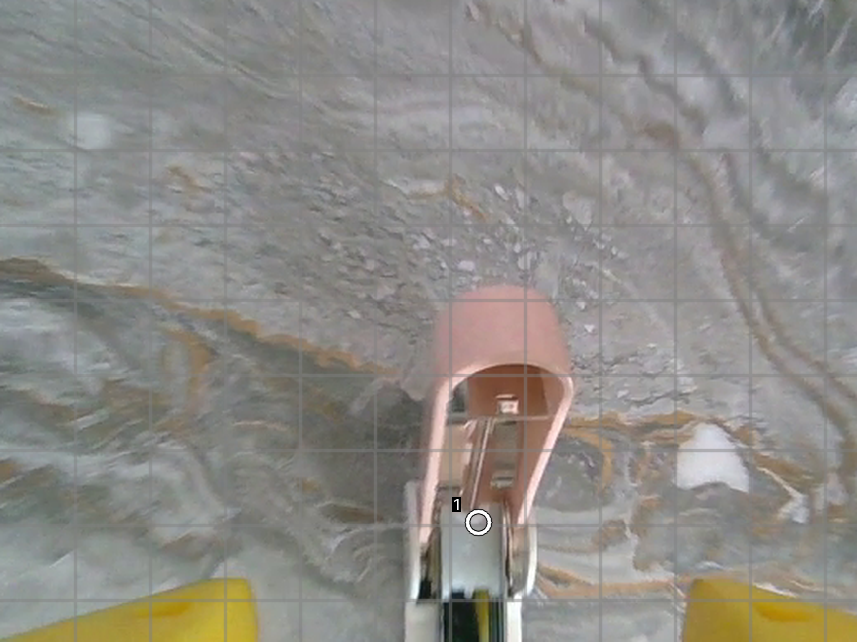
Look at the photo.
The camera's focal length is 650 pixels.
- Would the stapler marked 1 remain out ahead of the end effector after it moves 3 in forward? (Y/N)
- N
